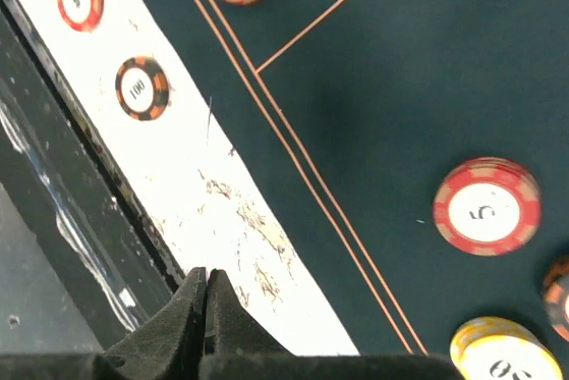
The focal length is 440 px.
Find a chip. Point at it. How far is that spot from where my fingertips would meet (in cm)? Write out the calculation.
Where the fingertips would meet: pixel (212, 277), depth ≈ 14.9 cm
Chip: pixel (487, 199), depth ≈ 18.7 cm
Ahead = object depth - fingertip depth = 18.7 - 14.9 = 3.8 cm
Right of the fingertips ≈ 11.6 cm
Down from the fingertips ≈ -2.8 cm
Distance = sqrt(ahead^2 + right^2 + down^2) = sqrt(3.8^2 + 11.6^2 + (-2.8)^2) = 12.5 cm
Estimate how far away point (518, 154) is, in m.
0.190
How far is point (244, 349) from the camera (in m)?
0.081
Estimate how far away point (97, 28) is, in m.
0.295
